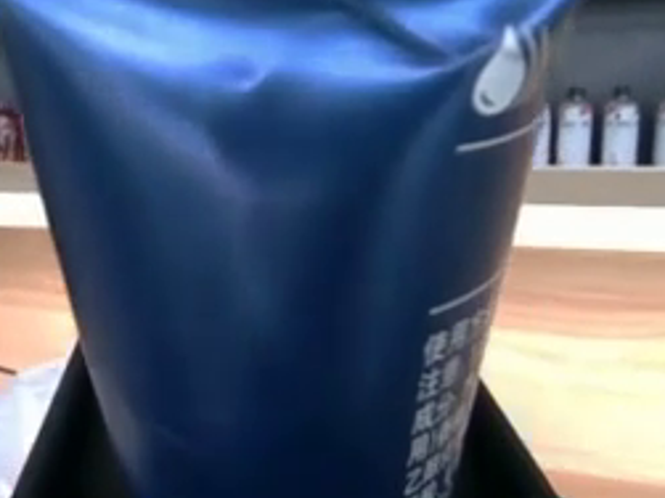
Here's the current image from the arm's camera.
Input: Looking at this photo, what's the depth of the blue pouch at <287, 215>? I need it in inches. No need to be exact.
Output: 2
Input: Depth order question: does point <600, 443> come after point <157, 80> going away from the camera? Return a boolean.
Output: true
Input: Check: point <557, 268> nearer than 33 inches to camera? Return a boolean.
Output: true
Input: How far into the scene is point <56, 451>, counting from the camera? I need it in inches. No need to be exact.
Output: 3
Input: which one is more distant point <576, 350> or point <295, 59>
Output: point <576, 350>
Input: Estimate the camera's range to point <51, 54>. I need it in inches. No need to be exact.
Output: 2
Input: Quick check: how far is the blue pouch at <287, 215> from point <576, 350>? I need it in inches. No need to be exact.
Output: 19
